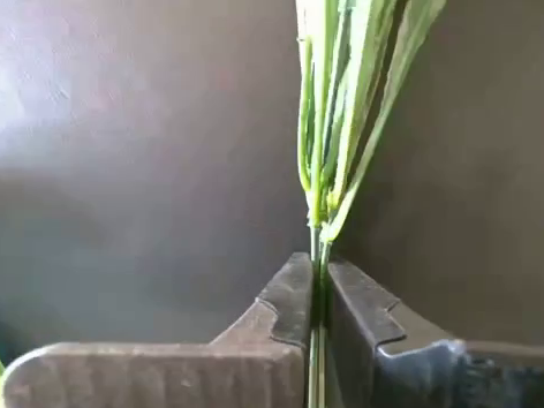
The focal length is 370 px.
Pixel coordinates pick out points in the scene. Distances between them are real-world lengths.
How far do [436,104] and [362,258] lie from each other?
48 mm

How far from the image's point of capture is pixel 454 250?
0.103 meters

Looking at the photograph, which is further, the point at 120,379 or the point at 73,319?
the point at 73,319

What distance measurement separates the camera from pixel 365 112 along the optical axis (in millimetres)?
96

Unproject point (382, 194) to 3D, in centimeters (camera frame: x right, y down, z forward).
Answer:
(3.1, -0.3, 10.6)

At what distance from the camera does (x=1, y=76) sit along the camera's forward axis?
12.4 centimetres

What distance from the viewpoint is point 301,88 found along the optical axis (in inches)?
4.26

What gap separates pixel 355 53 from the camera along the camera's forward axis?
3.62 inches

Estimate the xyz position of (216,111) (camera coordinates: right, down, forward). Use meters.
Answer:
(-0.017, -0.028, 0.113)

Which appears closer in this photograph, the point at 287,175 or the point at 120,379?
the point at 120,379

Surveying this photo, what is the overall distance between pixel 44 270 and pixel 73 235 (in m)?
0.016

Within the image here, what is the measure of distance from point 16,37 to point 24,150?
0.119ft

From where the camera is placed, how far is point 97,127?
11.9cm

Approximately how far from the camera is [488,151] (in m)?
0.101

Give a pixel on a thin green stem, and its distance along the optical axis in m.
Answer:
(319, 233), 0.101 m

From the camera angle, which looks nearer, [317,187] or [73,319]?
[317,187]

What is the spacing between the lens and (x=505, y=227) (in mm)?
101

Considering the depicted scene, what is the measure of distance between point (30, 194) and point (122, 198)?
0.032 m
